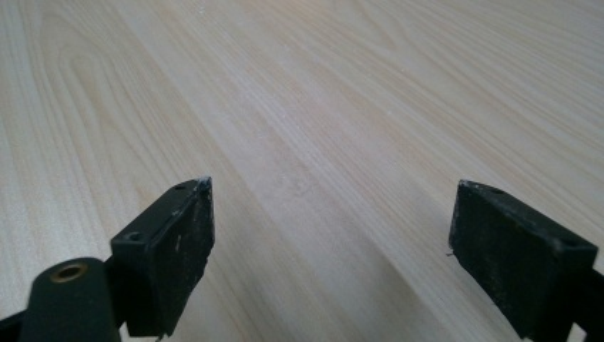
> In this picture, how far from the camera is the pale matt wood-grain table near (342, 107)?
I'd estimate 6.5 inches.
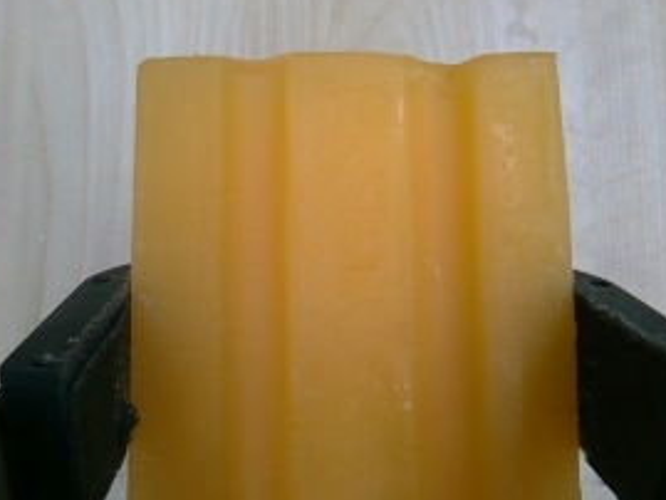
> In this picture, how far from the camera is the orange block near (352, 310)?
I'd estimate 3.1 inches.
